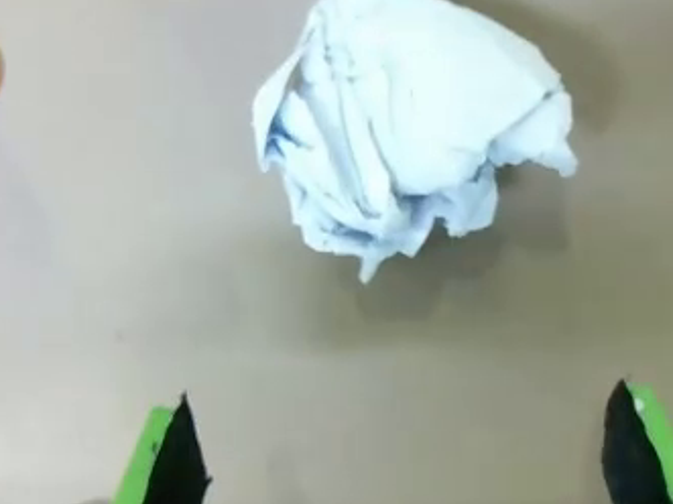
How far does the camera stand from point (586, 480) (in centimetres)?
17.9

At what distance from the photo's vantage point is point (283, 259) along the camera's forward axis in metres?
0.175

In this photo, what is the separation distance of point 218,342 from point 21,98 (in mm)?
81

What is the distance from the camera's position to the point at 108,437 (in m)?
0.220

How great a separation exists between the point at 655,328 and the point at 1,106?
0.171 meters

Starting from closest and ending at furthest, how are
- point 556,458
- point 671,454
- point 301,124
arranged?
point 671,454 < point 301,124 < point 556,458

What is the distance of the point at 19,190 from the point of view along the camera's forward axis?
18.9 cm

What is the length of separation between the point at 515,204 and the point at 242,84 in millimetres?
64

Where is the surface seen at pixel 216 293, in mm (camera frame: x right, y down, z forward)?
(-30, 11, 185)

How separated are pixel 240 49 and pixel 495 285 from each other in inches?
3.01

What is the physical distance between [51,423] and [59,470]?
21 millimetres

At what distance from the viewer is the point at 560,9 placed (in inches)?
5.33

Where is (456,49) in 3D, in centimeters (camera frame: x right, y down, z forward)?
(2.0, -3.3, 11.9)

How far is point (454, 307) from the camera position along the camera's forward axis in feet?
0.554

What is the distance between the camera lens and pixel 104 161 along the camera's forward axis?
0.584 feet

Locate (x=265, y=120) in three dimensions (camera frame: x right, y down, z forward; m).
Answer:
(-0.013, -0.024, 0.135)

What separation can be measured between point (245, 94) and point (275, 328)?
0.192 feet

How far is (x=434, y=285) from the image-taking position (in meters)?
0.168

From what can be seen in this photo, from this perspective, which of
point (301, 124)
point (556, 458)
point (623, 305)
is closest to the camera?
point (301, 124)

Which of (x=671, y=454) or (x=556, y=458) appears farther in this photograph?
(x=556, y=458)

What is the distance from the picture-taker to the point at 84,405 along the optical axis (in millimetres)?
217

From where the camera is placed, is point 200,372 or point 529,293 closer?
point 529,293

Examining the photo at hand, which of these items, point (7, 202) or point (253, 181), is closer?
point (253, 181)
